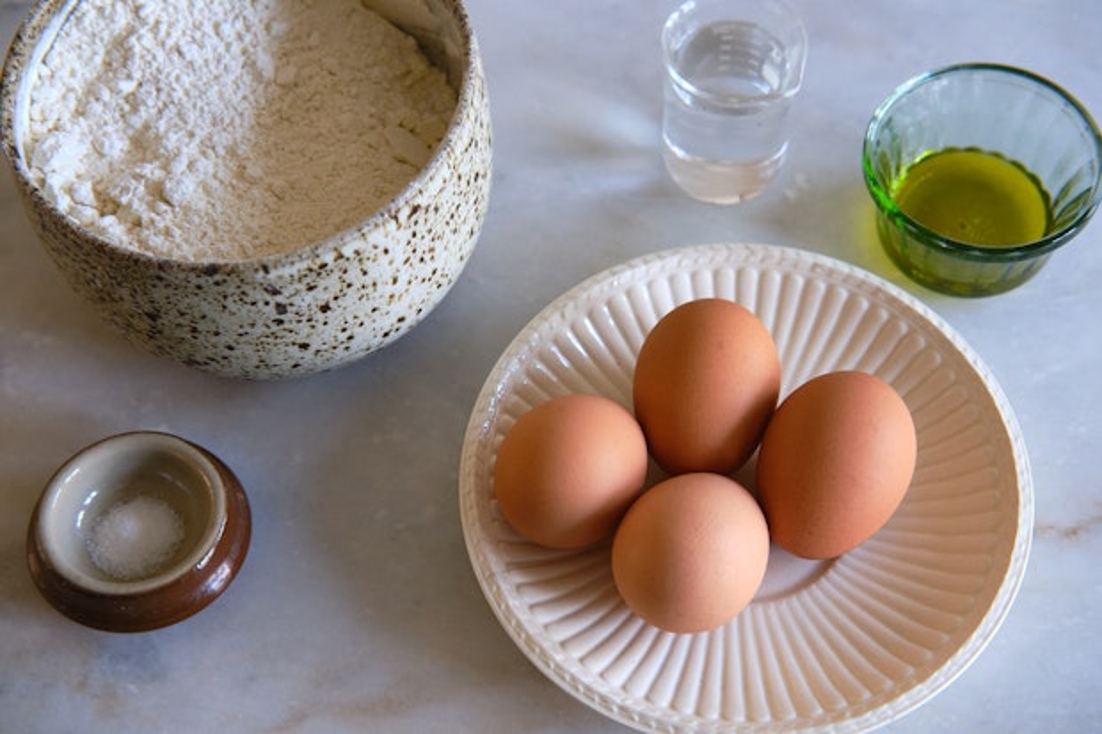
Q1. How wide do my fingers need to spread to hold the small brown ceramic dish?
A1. Roughly 6.9 centimetres

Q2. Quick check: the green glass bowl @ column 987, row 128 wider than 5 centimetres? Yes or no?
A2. Yes

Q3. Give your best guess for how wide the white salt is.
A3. Roughly 2.9 centimetres

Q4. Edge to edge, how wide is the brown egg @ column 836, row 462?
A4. Roughly 4.2 centimetres

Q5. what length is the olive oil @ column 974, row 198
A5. Roughly 5.3 centimetres

